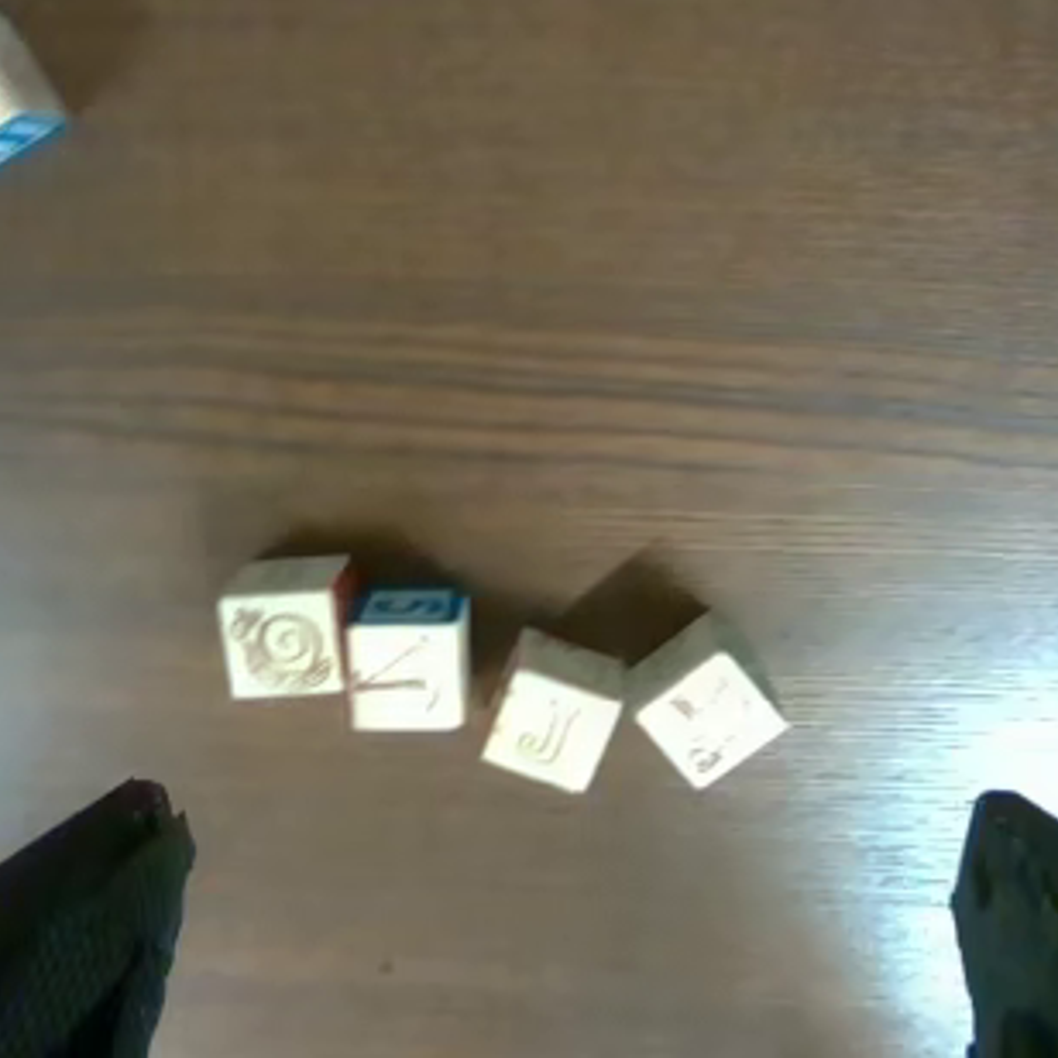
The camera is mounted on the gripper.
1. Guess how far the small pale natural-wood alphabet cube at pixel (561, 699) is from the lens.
Depth: 29.8 cm.
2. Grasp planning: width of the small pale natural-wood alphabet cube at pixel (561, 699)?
3.1 cm or so.
